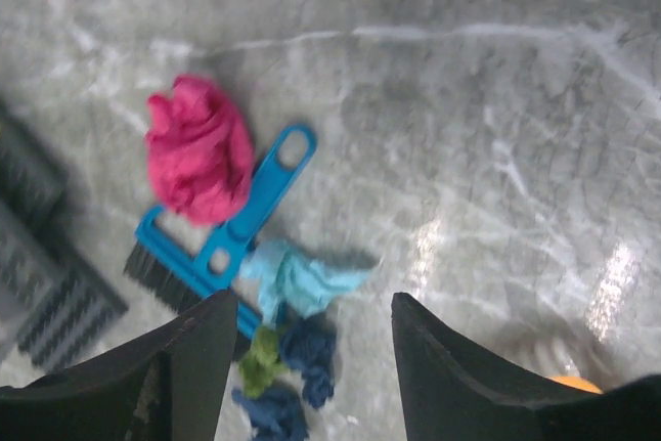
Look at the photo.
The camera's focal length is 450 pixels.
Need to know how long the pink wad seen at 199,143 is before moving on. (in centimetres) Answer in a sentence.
Physically, the pink wad seen at 199,143 is about 7.2 centimetres in length.

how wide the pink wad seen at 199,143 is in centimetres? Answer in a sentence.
Measured across, the pink wad seen at 199,143 comes to 5.0 centimetres.

